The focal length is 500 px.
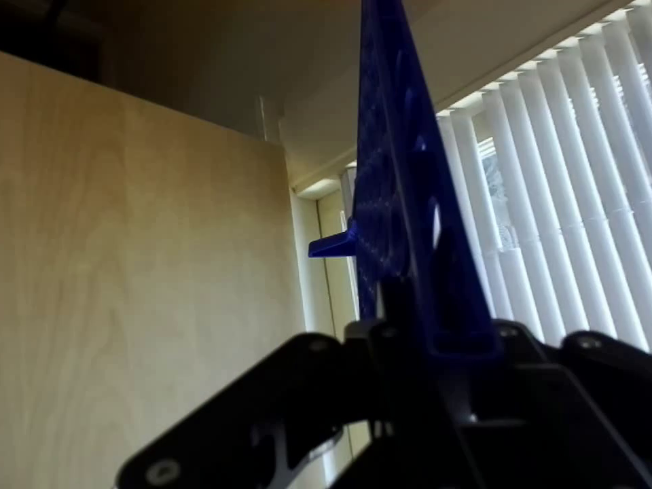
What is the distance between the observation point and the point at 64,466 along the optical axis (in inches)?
16.53

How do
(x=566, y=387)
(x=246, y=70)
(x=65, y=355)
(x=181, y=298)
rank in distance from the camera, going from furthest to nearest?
(x=246, y=70)
(x=181, y=298)
(x=65, y=355)
(x=566, y=387)

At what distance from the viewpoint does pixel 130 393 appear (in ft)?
1.567

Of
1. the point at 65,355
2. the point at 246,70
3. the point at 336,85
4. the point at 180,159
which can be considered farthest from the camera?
the point at 246,70

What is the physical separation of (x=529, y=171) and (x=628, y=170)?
0.093 meters

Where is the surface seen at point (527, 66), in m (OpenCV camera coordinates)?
(0.222, -0.196, 0.547)

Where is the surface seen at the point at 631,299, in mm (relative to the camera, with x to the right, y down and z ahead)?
(284, 51, 458)

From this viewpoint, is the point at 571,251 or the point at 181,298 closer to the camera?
the point at 571,251

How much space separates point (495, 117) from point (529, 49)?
78mm

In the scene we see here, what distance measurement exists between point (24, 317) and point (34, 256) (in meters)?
0.057

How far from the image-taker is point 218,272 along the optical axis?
1.961 feet

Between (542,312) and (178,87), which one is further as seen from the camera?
(178,87)

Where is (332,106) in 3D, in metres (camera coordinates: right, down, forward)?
(0.009, -0.195, 0.704)

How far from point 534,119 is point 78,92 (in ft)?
1.623

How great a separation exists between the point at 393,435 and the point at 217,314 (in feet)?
1.683

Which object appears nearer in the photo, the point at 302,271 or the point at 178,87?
the point at 302,271

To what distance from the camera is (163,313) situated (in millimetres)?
529

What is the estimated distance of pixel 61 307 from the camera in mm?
459

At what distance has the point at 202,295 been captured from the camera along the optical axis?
0.571 metres

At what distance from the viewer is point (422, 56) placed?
615mm

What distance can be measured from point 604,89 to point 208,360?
0.502 meters

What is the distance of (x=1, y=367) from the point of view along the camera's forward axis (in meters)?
0.412

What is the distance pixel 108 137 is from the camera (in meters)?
0.549
